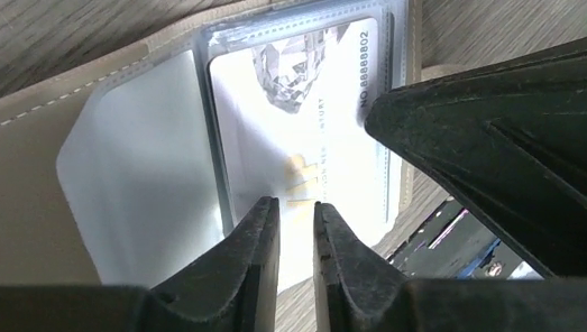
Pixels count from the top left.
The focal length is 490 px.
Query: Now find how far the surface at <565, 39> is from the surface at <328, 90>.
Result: ~0.147 meters.
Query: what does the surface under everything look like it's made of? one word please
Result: wood
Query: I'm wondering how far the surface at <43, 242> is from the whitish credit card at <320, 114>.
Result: ~0.088 meters.
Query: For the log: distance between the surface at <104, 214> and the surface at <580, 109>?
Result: ~0.126 meters.
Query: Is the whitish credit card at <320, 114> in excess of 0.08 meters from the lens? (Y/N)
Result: Y.
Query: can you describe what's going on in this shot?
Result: a whitish card with a gem printed on it sits in a clear plastic sleeve, inside what looks like an open tan holder with stitched edges. it's lying on a greyish wood-grain surface, with black gripper parts reaching in from the bottom and right. a few colorful bits show in a darker area at the lower right.
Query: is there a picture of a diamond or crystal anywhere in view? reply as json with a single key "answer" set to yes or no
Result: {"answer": "yes"}
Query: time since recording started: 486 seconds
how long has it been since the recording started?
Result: it's been 486 seconds since the recording started.
